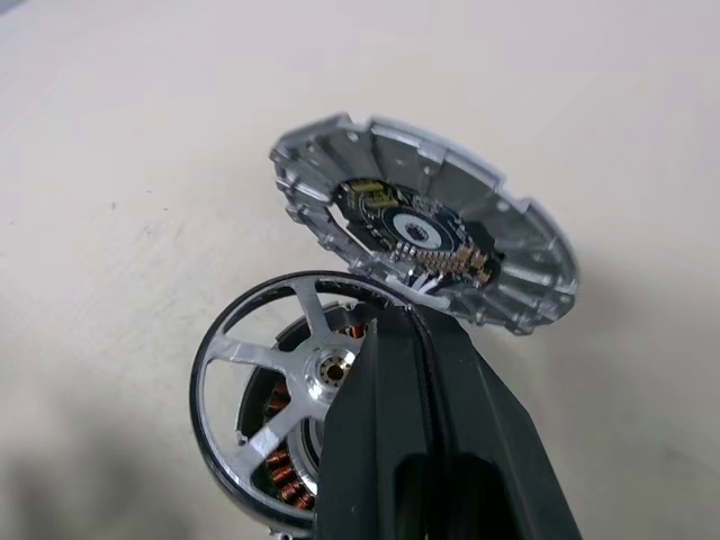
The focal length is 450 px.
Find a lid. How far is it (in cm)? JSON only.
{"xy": [421, 218], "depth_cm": 11.7}
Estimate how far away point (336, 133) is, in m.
0.095
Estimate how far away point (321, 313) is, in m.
0.119
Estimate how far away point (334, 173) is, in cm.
11.2
